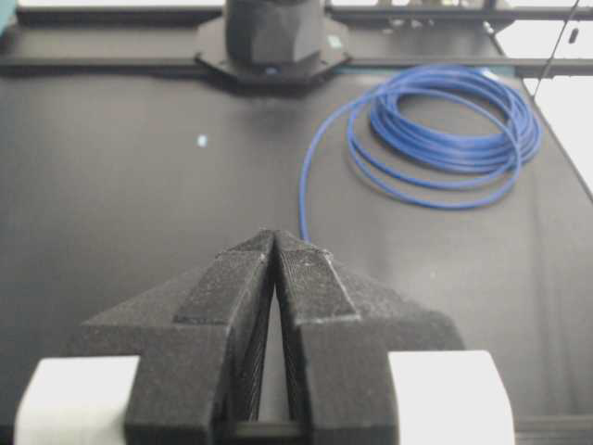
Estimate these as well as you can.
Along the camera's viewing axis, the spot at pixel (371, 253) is 0.460 m out.
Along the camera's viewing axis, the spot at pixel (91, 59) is 0.671 m out.
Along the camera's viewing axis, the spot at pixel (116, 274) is 0.437 m out.
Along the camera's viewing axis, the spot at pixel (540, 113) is 0.614 m out.
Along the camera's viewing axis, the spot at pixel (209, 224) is 0.480 m out.
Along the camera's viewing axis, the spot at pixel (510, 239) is 0.473 m out.
